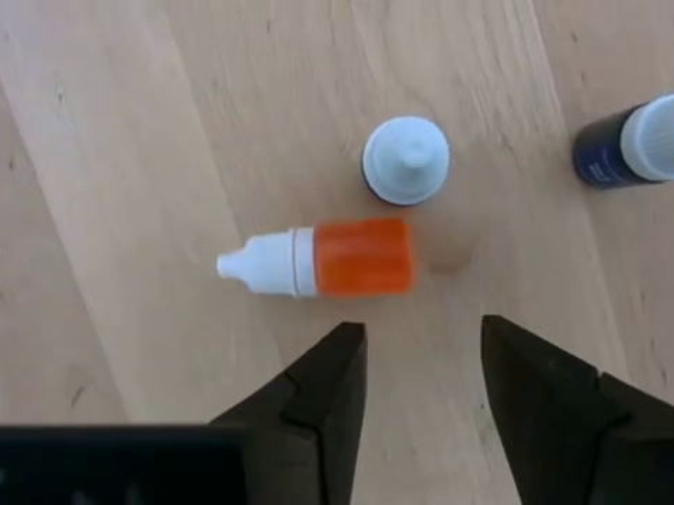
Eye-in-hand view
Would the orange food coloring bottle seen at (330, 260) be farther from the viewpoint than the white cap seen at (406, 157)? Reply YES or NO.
YES

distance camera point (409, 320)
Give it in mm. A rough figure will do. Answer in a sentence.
From the viewpoint of this photo, point (409, 320) is 123 mm away.

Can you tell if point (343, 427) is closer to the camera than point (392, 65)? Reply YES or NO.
YES

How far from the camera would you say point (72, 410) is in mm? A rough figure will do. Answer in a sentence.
The scene depth at point (72, 410) is 131 mm.

